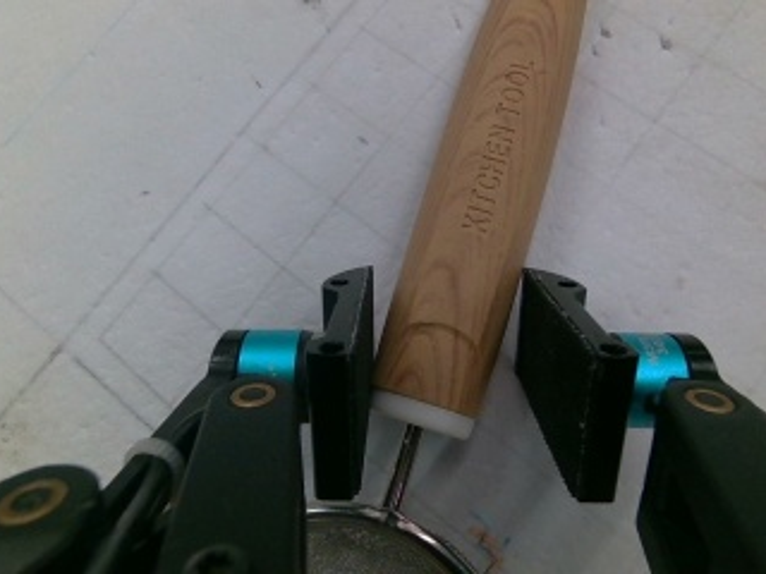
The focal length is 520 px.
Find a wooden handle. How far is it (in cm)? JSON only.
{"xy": [451, 304], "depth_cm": 9.3}
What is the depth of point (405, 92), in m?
0.126
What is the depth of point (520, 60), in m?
0.106
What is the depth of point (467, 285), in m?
0.094
